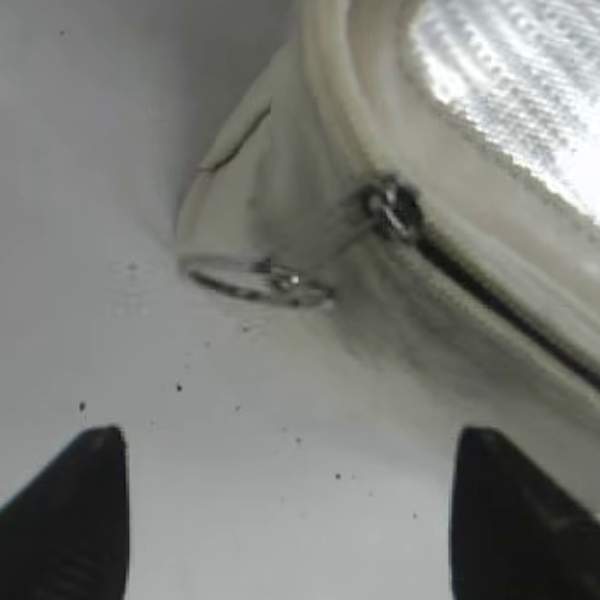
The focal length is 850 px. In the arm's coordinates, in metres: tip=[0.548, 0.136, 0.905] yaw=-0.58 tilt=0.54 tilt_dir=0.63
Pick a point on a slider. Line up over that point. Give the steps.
Slider: pixel (390, 209)
Where the gripper would land: (183, 435)
Offset right in the image ≈ 0.016 m
Offset up in the image ≈ 0.044 m
Image right, in the arm's axes = (cos(yaw), sin(yaw)) = (cos(-0.58), sin(-0.58)) = (0.836, -0.548)
Image up, in the arm's axes = (-sin(yaw), cos(yaw)) = (0.548, 0.836)
Move = offset right × image right + offset up × image up = 0.016 × (0.836, -0.548) + 0.044 × (0.548, 0.836) = (0.037, 0.028) m
Goal = tip + move = (0.548, 0.136) + (0.037, 0.028) = (0.585, 0.164) m
Distance to move = √(0.037² + 0.028²) = 0.046 m
Already lined up (within 0.02 m)? 0.046 ≥ 0.02, so no
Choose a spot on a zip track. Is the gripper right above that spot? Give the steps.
Zip track: pixel (581, 368)
Where the gripper would land: (183, 435)
Offset right in the image ≈ 0.047 m
Offset up in the image ≈ 0.021 m
Image right, in the arm's axes = (cos(yaw), sin(yaw)) = (cos(-0.58), sin(-0.58)) = (0.836, -0.548)
Image up, in the arm's axes = (-sin(yaw), cos(yaw)) = (0.548, 0.836)
Move = offset right × image right + offset up × image up = 0.047 × (0.836, -0.548) + 0.021 × (0.548, 0.836) = (0.051, -0.008) m
Goal = tip + move = (0.548, 0.136) + (0.051, -0.008) = (0.599, 0.128) m
Distance to move = √(0.051² + (-0.008)²) = 0.052 m
Lined up (within 0.02 m)? 0.052 ≥ 0.02, so no
